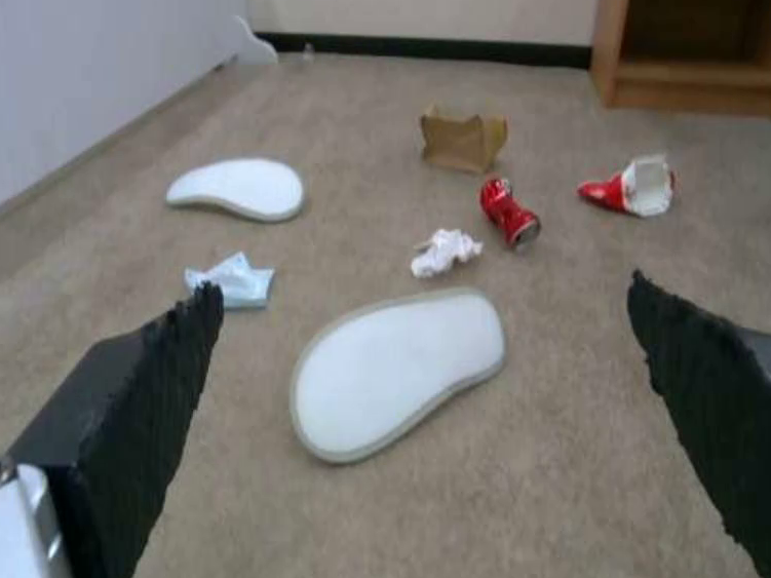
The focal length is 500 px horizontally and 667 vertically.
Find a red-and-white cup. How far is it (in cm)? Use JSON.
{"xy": [633, 187], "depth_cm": 88.2}
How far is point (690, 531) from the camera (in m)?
0.461
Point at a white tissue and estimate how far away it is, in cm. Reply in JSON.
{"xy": [445, 252], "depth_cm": 76.5}
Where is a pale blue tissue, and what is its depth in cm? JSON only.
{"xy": [232, 279], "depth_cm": 70.7}
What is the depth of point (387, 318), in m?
0.559
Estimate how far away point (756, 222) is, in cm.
87.1
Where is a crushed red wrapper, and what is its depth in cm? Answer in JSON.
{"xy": [509, 212], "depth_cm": 80.3}
